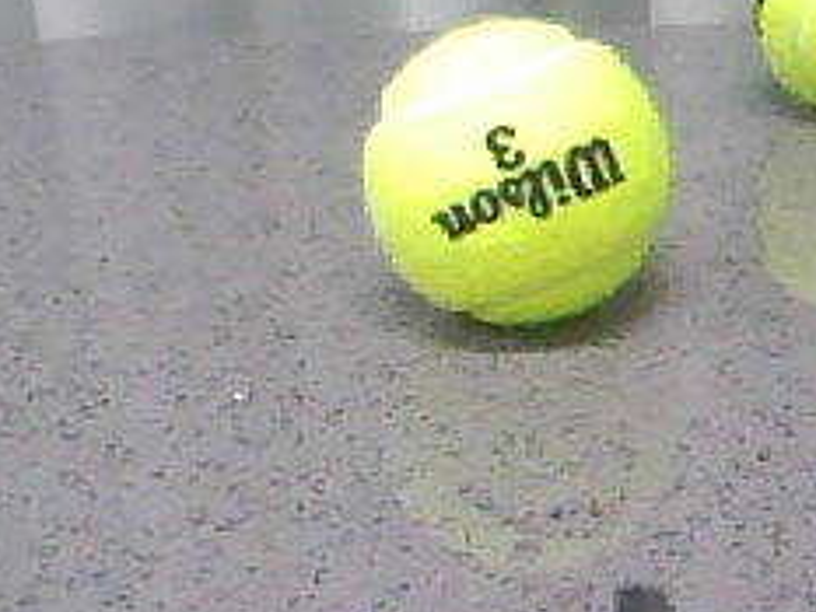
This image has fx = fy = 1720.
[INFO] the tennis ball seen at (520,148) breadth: 6.5 centimeters
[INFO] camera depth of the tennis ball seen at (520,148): 35.0 centimeters
